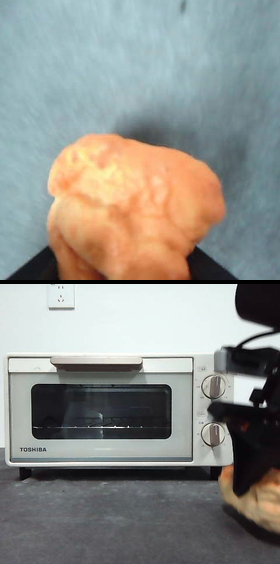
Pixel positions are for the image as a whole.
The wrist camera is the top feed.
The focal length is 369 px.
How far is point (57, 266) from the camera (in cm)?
10.4
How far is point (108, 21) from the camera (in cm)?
15.6
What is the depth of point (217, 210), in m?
0.097
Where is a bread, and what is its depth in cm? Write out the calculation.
Location: (130, 210)
Opposite edges: (50, 246), (194, 246)
Size in the image = 194 - 50 = 144 px
Actual size ≈ 3.8 cm
Depth = focal length * actual size / size in the image = 369 * 3.8 / 144 = 9.7 cm
